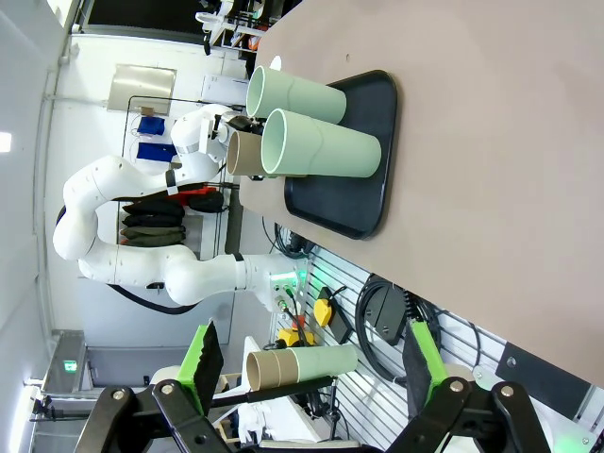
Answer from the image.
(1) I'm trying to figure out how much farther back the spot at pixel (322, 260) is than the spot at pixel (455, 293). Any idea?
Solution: 561 millimetres
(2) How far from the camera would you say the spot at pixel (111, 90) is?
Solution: 3457 millimetres
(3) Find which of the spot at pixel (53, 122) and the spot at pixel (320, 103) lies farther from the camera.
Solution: The spot at pixel (53, 122)
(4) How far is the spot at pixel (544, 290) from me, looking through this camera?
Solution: 262 millimetres
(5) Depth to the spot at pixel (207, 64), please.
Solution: 3923 millimetres
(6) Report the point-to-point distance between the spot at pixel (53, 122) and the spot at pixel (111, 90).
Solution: 848 millimetres
